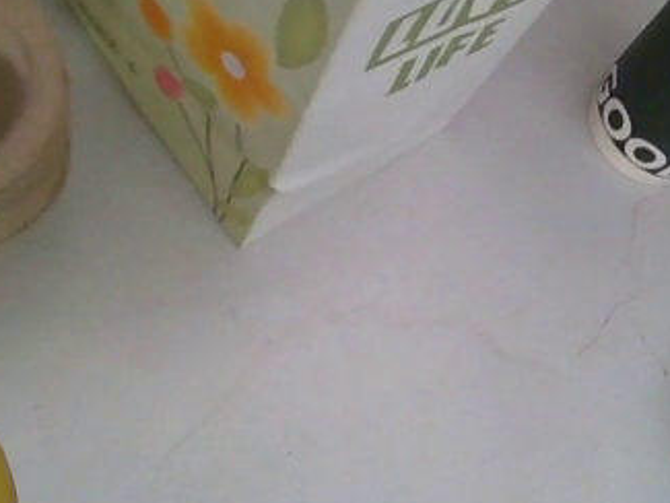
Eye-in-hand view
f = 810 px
> Which is nearest the camera out of the point at (17,157) and the point at (335,36)? Answer in a sentence.
In this photo, of the point at (17,157) and the point at (335,36), the one closer to the camera is the point at (335,36).
> Is the point at (3,462) or the point at (534,190) the nearer one? Answer in a sentence.
Of the point at (3,462) and the point at (534,190), nearest the camera position is the point at (3,462).
> From this vantage point, how far off is the point at (312,139)? Roughly is fine. Answer in a sentence.
The distance between the camera and the point at (312,139) comes out to 24cm.
> Looking at this photo, what's the depth of the point at (351,384)? Roughly is fine. Answer in a sentence.
From where the picture was taken, the point at (351,384) is about 31cm away.
> Depth of the point at (590,415) from the viewer? Roughly is fine. Answer in a sentence.
Along the camera's viewing axis, the point at (590,415) is 33cm out.
